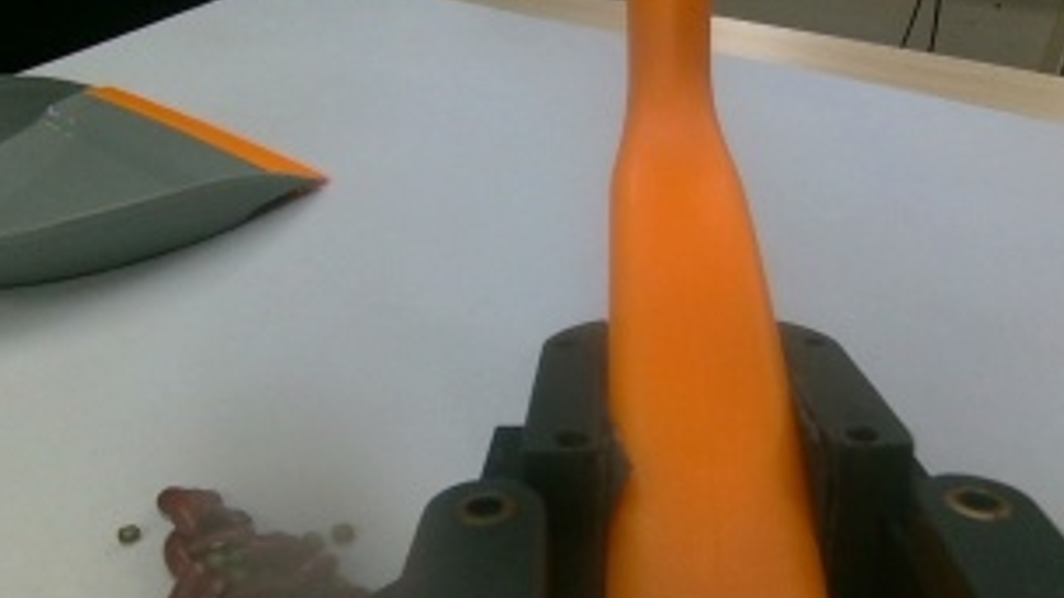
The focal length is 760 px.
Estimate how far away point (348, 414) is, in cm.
22.0
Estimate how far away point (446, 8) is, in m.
0.47
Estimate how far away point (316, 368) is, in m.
0.23
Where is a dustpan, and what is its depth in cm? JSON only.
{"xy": [33, 183], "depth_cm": 32.8}
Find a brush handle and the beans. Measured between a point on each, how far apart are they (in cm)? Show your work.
Brush handle: pixel (687, 271), depth ≈ 9.5 cm
Beans: pixel (232, 550), depth ≈ 18.2 cm
Gap across the image ≈ 11.7 cm
Depth gap = 18.2 − 9.5 = 8.7 cm
Straight-line distance = √(gap across the image² + depth gap²) = √(11.7² + 8.7²) = 14.6 cm
